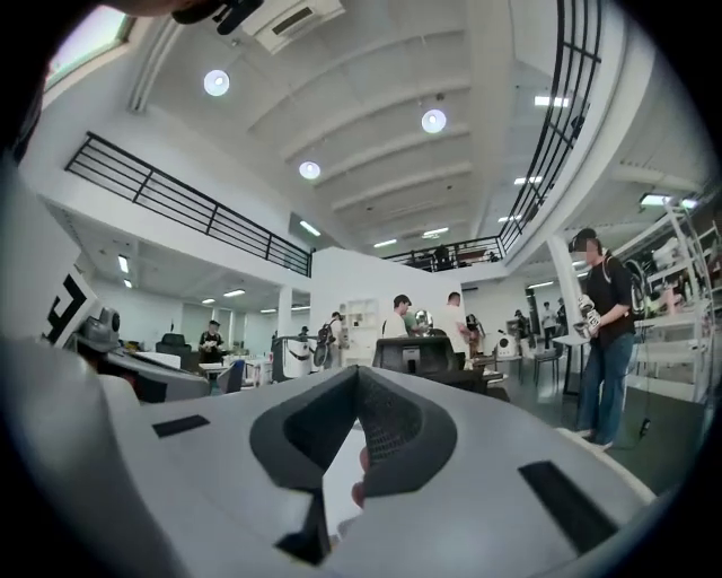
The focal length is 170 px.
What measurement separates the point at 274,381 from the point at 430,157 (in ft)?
21.42

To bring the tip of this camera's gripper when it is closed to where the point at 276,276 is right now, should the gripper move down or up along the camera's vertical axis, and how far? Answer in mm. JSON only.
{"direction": "up", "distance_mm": 290}

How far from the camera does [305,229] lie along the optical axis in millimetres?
5251

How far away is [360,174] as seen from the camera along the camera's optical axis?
4.46 metres

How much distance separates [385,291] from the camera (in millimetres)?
3650

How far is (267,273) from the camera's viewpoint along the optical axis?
11.562ft

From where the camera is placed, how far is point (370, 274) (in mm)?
3889

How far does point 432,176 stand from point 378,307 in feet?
13.63

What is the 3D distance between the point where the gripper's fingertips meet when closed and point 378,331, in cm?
349.1

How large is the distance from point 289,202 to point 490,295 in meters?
6.00

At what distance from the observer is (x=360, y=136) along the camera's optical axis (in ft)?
11.23

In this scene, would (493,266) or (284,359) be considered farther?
(493,266)

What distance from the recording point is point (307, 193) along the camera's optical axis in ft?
15.39

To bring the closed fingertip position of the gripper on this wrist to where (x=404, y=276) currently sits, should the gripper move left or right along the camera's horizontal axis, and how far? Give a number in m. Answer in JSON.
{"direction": "right", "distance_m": 0.926}

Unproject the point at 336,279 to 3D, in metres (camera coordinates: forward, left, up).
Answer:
(4.213, 0.623, 0.170)

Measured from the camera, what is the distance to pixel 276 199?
12.989ft

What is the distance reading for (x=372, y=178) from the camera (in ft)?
15.11

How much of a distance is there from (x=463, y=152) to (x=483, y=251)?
2.81 meters

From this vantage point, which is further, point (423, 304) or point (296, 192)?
point (296, 192)

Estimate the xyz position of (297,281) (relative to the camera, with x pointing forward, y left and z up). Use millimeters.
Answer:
(4212, 1654, 116)

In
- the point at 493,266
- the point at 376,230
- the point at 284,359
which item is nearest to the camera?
the point at 284,359

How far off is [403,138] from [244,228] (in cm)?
437.6

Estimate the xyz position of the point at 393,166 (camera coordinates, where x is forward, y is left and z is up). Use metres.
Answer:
(4.214, -0.892, 3.398)

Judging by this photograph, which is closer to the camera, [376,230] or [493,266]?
[493,266]

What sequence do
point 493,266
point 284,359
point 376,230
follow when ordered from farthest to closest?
point 376,230 → point 493,266 → point 284,359

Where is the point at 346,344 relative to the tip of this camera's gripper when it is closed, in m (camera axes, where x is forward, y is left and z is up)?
(3.513, 0.318, -1.238)

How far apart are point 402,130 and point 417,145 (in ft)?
1.94
